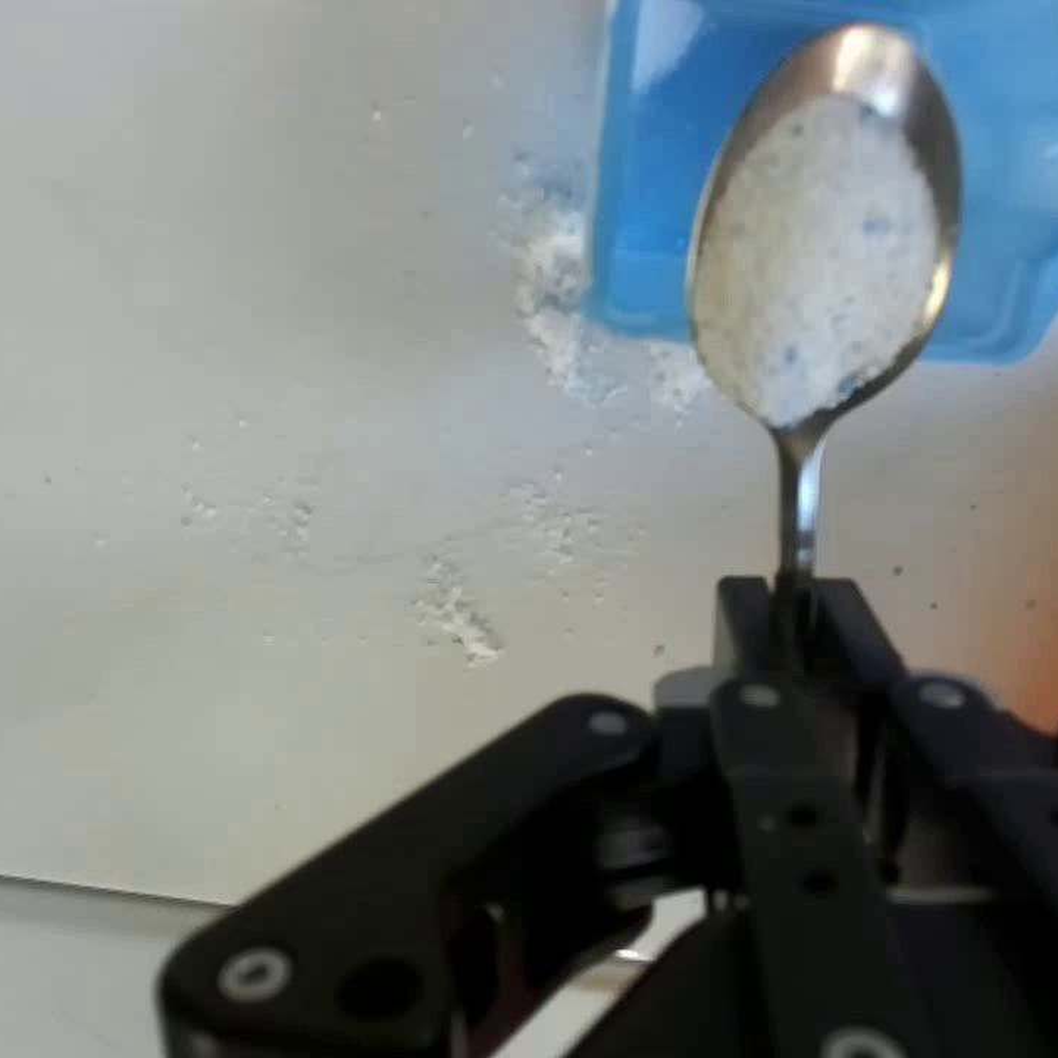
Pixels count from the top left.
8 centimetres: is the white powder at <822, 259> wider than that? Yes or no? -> No
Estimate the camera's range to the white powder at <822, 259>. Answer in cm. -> 15.1 centimetres
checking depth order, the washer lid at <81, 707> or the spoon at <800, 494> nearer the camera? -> The spoon
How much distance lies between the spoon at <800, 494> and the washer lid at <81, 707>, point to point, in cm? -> 15.7 centimetres
